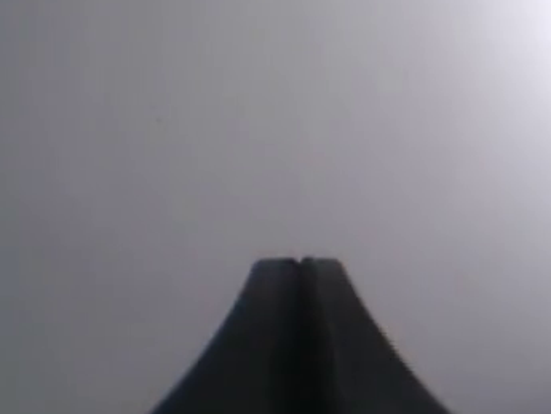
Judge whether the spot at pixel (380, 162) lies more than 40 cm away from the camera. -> yes
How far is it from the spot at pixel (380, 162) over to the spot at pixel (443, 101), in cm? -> In the real scene, the spot at pixel (380, 162) and the spot at pixel (443, 101) are separated by 9.0 cm, point to point.
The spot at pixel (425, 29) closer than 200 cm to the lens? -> yes
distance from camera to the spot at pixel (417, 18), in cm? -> The depth of the spot at pixel (417, 18) is 69.9 cm.
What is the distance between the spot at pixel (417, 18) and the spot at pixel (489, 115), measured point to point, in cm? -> The spot at pixel (417, 18) and the spot at pixel (489, 115) are 14.2 cm apart.
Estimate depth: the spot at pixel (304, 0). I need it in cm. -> The camera sees the spot at pixel (304, 0) at a depth of 62.9 cm.
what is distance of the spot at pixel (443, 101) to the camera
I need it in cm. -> The distance from the camera to the spot at pixel (443, 101) is 74.1 cm.
